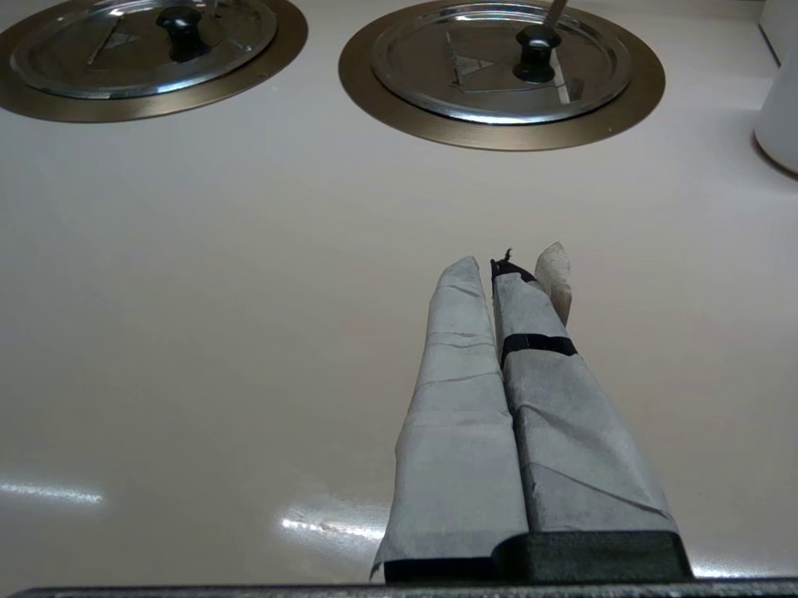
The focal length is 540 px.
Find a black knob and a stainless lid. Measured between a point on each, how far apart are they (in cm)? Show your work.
Black knob: at (181, 31), depth ≈ 54.4 cm
Stainless lid: at (130, 48), depth ≈ 54.2 cm
Offset across the image ≈ 5.5 cm
Depth offset = 54.4 - 54.2 = 0.2 cm
Distance = √(offset across the image² + depth offset²) = √(5.5² + 0.2²) = 5.5 cm
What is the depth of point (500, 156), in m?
0.434
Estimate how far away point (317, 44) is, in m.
0.561
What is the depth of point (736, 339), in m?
0.318
